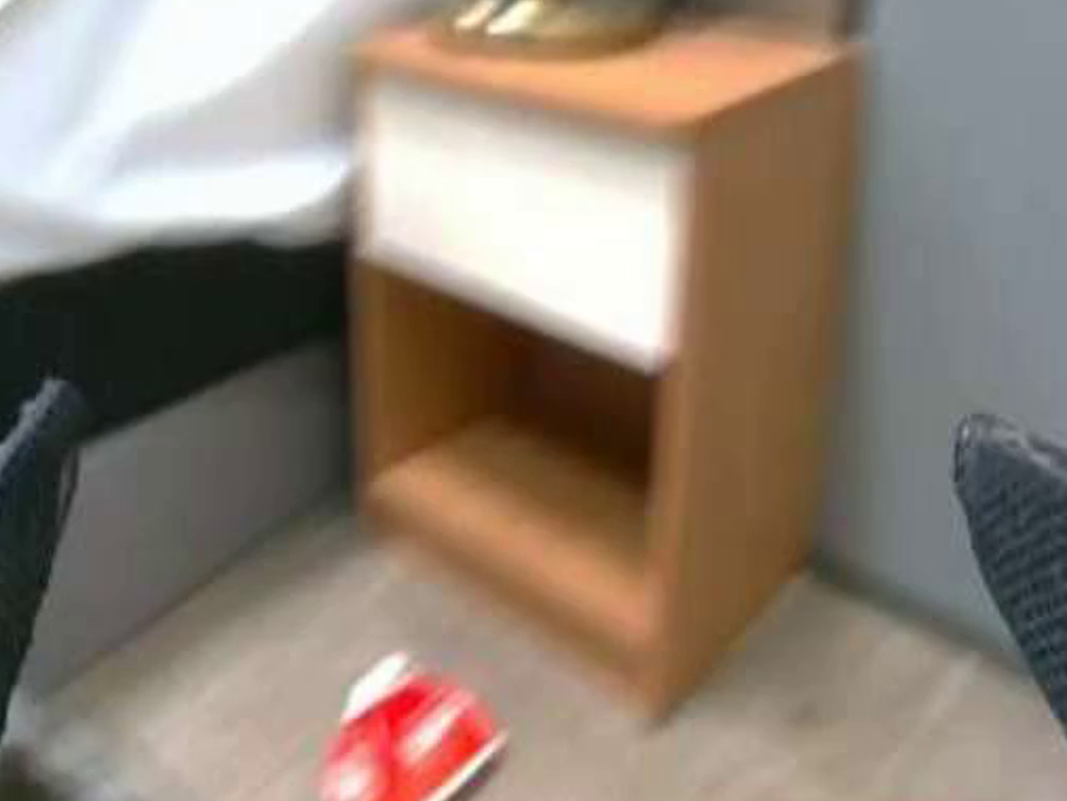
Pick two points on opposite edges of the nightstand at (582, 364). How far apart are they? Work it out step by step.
Physical size ≈ 52.7 cm
Endpoints: (353, 358), (839, 372)
Apparent size = √((839 − 353)² + (372 − 358)²) = 486 px
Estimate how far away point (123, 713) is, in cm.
101.2
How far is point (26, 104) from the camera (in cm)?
83.8
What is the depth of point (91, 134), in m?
0.882
